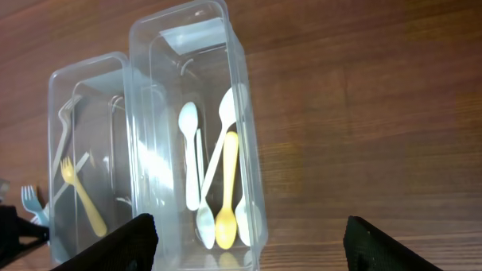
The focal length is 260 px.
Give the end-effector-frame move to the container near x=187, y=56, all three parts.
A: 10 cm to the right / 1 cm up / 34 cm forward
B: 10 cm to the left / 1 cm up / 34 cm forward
B: 10 cm to the left / 1 cm up / 34 cm forward
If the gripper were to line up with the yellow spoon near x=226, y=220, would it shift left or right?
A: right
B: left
B: left
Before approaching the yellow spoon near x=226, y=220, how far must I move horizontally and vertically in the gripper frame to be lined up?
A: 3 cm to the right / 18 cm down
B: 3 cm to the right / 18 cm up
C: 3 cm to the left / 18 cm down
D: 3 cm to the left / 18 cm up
C: 3 cm to the left / 18 cm down
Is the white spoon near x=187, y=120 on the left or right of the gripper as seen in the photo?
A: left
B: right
A: left
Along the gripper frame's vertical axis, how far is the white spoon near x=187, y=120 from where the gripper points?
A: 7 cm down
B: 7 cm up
A: 7 cm down
